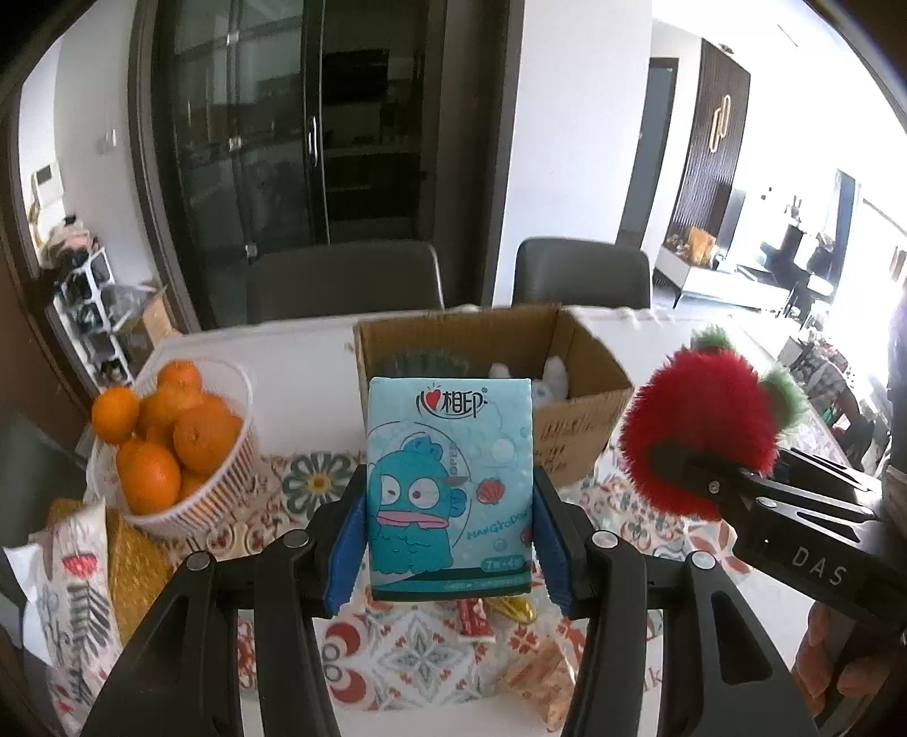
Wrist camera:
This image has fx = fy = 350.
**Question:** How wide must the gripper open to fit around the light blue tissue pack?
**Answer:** 49 millimetres

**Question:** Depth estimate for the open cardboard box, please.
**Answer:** 272 millimetres

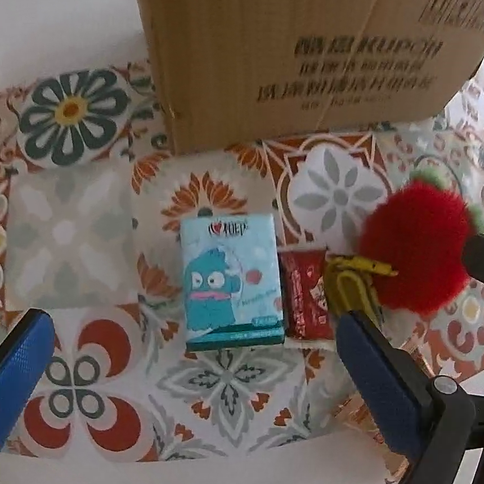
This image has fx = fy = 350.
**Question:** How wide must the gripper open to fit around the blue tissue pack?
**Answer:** 51 millimetres

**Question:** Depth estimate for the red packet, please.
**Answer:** 181 millimetres

